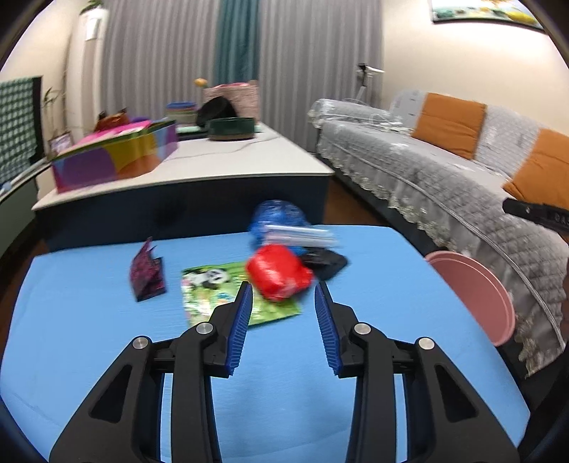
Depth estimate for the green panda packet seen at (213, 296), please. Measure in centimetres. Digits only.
21.4

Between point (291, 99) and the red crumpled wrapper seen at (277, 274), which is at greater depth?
point (291, 99)

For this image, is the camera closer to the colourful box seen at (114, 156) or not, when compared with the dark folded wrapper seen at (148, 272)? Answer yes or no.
No.

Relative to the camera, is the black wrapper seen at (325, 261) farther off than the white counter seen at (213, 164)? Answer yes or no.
No.

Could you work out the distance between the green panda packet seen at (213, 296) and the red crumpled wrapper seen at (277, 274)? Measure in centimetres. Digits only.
7.2

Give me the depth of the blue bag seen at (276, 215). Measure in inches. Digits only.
11.6

